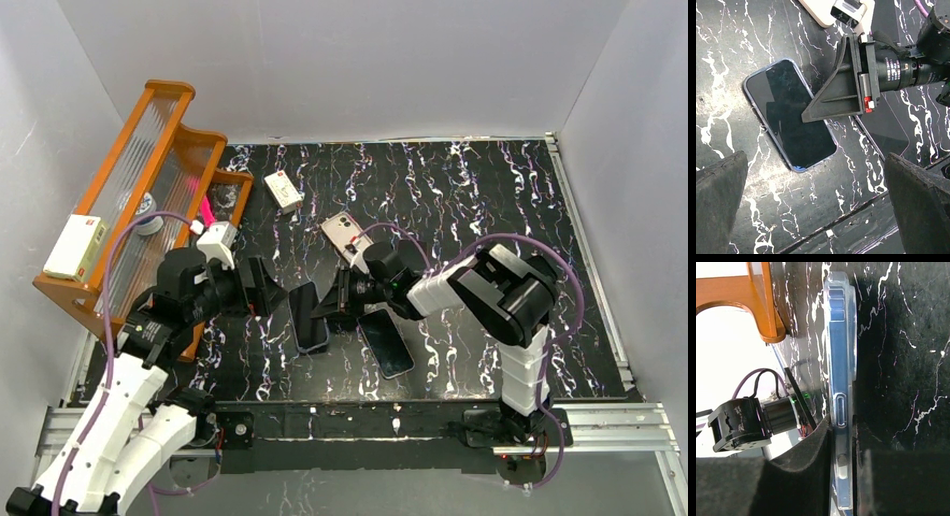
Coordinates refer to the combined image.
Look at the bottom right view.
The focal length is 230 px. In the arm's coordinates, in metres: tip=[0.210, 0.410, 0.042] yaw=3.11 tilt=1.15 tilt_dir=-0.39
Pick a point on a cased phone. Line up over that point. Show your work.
Cased phone: at (841, 357)
Where the gripper would land: (876, 408)
Offset right in the picture ≈ 0.022 m, after correcting for the viewing angle (in raw pixels, the point is left of the landing spot)
Offset up in the picture ≈ 0.053 m
Picture right, in the arm's axes = (cos(yaw), sin(yaw)) = (cos(3.11), sin(3.11)) = (-1.000, 0.032)
Picture up, in the arm's axes = (-sin(yaw), cos(yaw)) = (-0.032, -1.000)
Move = offset right × picture right + offset up × picture up = 0.022 × (-1.000, 0.032) + 0.053 × (-0.032, -1.000) = (-0.024, -0.052) m
Goal = tip + move = (0.210, 0.410) + (-0.024, -0.052) = (0.186, 0.358) m
Distance to move = √((-0.024)² + (-0.052)²) = 0.057 m
Lined up to begin with (within 0.02 m)? 0.057 ≥ 0.02, so no
